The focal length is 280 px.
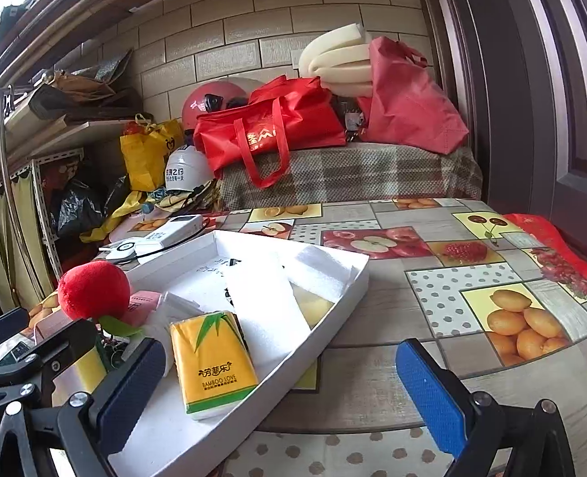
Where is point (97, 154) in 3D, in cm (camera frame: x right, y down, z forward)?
(-86.8, -39.9, 97.4)

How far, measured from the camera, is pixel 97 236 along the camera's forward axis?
3.097 ft

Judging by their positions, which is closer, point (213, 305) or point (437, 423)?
point (437, 423)

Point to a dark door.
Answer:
(575, 113)

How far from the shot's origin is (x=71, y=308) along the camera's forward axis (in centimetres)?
15.9

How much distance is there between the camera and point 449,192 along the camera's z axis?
0.63m

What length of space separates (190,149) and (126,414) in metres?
0.90

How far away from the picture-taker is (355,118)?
814 mm

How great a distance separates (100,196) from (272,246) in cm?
88.5

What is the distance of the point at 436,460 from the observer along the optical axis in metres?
0.11

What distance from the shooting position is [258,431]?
0.15 m

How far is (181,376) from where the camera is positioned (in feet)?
0.51

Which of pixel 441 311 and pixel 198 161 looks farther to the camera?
pixel 198 161

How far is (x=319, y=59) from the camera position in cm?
67.6

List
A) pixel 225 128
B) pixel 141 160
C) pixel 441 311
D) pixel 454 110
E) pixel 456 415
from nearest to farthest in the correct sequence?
pixel 456 415, pixel 441 311, pixel 454 110, pixel 225 128, pixel 141 160

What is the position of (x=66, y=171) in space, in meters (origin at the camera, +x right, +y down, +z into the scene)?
(-0.954, -0.313, 0.859)

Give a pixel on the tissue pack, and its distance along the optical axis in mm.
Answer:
[212, 364], 163 mm

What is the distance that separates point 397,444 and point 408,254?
27.1cm

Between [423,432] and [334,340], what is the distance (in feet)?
0.38
